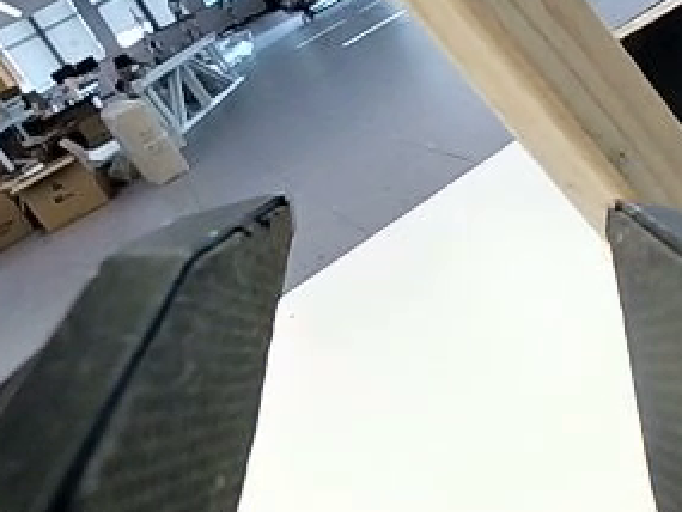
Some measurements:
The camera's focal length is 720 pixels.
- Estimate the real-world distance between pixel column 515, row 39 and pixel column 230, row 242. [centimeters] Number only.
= 5.7
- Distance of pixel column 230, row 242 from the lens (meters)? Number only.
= 0.085
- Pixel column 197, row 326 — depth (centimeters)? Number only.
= 7.5
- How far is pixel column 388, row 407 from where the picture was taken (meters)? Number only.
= 0.330
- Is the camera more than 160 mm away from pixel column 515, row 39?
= no
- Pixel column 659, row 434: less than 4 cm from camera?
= no
